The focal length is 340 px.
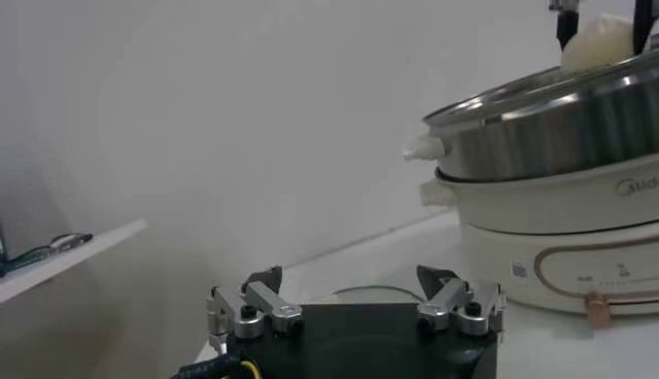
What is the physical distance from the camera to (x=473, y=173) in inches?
13.54

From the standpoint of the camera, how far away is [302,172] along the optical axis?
703 mm

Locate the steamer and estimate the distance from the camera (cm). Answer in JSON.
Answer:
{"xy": [556, 118], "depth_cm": 26.3}

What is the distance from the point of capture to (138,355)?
78.6 cm

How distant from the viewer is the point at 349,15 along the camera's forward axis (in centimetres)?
64.2

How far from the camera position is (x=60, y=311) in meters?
0.766

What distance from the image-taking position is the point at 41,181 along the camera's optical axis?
0.710m

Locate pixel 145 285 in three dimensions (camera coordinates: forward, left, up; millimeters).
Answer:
(753, 419, -208)

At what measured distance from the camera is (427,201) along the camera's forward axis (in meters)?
0.412

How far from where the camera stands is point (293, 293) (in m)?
0.596

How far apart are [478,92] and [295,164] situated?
0.393 metres

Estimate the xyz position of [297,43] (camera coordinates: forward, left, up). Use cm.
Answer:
(65.3, 6.9, 28.8)

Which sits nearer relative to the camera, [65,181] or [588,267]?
[588,267]

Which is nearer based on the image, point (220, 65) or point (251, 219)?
point (220, 65)

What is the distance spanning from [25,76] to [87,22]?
0.170 meters

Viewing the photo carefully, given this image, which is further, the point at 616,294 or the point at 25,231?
the point at 25,231

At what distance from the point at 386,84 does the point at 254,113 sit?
0.882 feet

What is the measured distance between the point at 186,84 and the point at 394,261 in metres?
0.525
